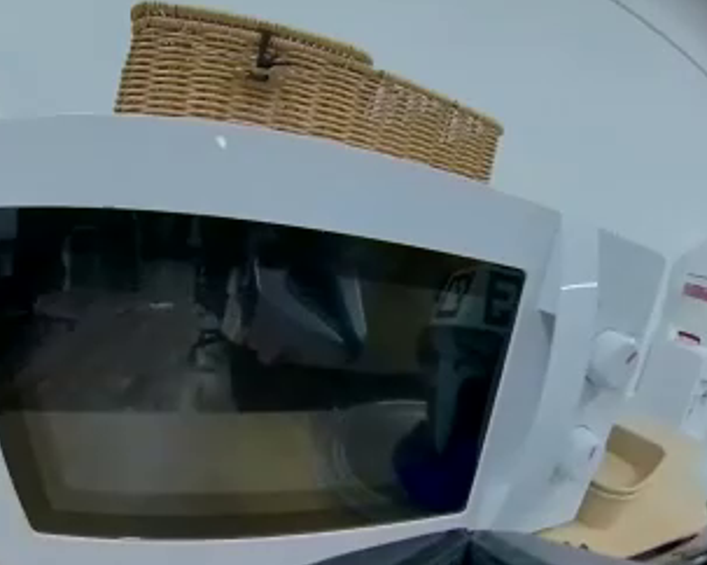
Input: How far away from the viewer does point (414, 381) sit? Answer in cm. Roughly is fine. Return JSON.
Output: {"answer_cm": 18}
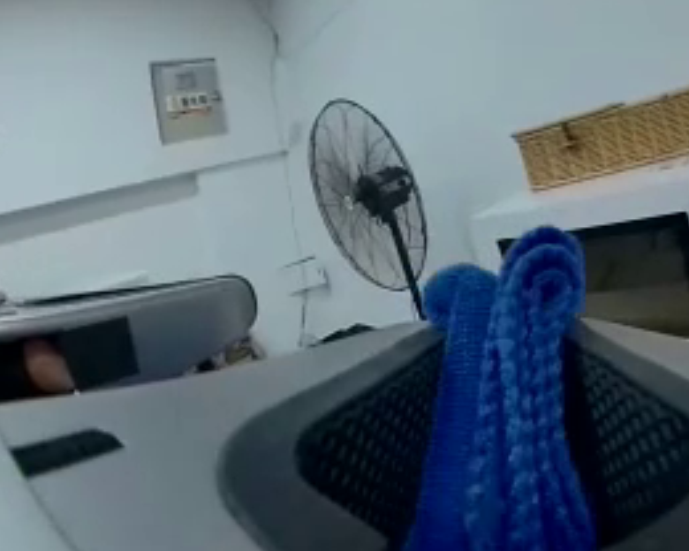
Input: How far away from the viewer does point (306, 266) sit? Answer in cm. Roughly is fine. Return JSON.
Output: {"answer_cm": 320}
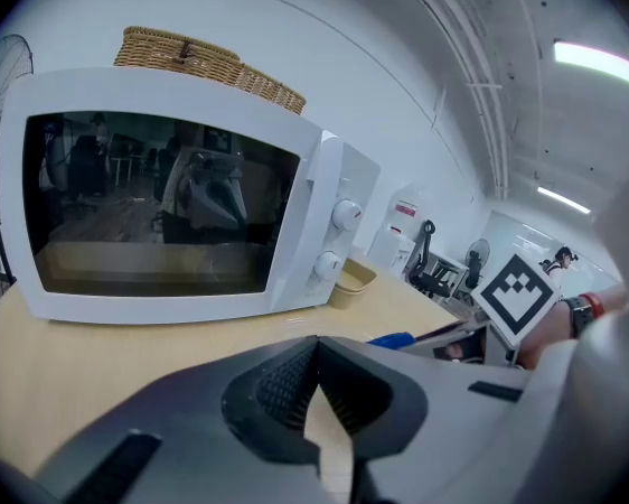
Input: How far away from the viewer does point (327, 270) sit? Answer in cm. Roughly is fine. Return JSON.
Output: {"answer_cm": 23}
